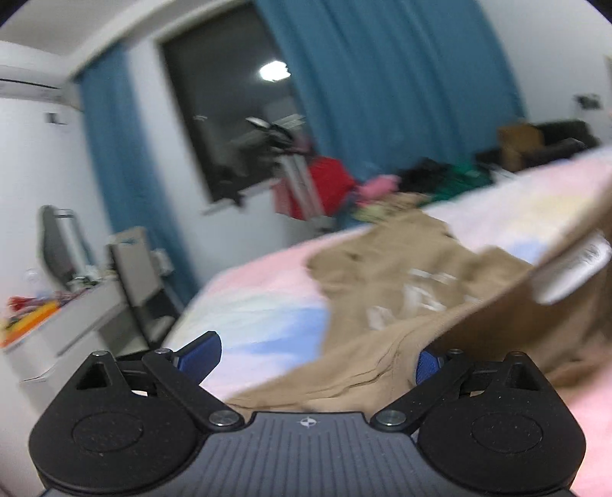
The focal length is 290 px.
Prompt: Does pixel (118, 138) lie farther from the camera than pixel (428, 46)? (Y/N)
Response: Y

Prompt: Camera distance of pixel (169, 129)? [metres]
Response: About 1.58 m

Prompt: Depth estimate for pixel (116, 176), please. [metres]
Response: About 1.58 m

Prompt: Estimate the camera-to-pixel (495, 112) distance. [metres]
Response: About 1.43 m

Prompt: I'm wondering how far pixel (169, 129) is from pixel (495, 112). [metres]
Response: About 2.24 m

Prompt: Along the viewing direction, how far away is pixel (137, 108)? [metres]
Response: About 1.51 m

